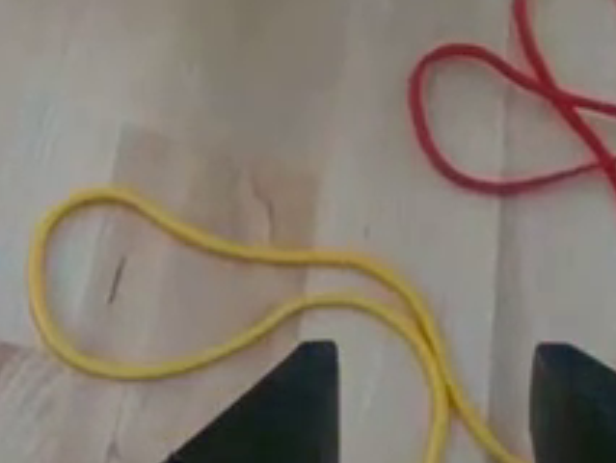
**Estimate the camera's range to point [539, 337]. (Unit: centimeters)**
Approx. 21 cm.

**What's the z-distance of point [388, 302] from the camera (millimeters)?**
Approx. 201 mm.

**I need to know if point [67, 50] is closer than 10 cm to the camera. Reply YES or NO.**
NO.

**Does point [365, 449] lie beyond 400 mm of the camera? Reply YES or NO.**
NO.

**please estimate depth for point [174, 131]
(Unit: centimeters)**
Approx. 20 cm.

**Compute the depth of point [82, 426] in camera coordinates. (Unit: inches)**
Approx. 7 in.

